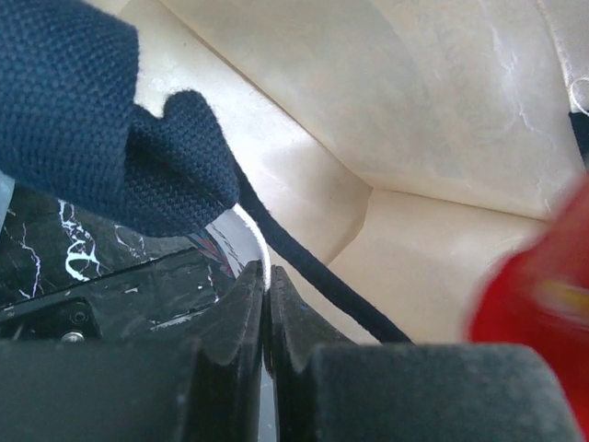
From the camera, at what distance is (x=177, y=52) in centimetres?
32.1

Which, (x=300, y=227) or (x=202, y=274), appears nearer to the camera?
(x=202, y=274)

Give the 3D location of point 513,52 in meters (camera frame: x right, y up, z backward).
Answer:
(0.105, 0.080, -0.195)

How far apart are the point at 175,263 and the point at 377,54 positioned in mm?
247

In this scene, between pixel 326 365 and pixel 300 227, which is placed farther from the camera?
pixel 300 227

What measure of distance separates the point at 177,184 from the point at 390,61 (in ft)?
0.644

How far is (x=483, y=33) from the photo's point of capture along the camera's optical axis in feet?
0.643

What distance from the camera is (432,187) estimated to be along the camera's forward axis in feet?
1.124

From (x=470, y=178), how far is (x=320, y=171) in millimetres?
150

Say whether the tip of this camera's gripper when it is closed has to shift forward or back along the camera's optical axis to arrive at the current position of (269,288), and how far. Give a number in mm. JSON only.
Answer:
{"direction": "back", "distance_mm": 26}

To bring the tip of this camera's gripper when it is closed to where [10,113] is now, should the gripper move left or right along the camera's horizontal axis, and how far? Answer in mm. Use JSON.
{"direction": "left", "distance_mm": 44}

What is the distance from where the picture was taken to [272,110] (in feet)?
1.206

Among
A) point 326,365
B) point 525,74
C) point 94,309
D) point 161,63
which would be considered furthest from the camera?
point 94,309

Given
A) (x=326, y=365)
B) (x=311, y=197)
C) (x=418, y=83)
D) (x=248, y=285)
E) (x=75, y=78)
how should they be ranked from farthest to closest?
(x=311, y=197), (x=418, y=83), (x=248, y=285), (x=75, y=78), (x=326, y=365)

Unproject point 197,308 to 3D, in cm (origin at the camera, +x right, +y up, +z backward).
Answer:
(-9.6, -8.6, -38.5)

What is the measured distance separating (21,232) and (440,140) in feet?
1.076

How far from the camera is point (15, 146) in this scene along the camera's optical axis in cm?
7.7

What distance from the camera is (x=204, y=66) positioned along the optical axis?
0.333 metres

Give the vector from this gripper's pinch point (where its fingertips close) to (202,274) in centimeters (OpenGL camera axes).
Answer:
(-7.9, -3.3, -23.2)

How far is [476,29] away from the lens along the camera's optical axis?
0.196 m

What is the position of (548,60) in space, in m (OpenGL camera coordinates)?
(0.117, 0.074, -0.189)

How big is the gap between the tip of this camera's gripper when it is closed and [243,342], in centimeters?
7.3

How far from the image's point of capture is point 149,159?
91mm

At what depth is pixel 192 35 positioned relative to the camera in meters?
0.323

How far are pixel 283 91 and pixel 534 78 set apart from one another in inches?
7.83

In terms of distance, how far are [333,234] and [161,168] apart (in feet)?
1.136

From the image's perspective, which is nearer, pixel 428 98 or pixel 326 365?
pixel 326 365
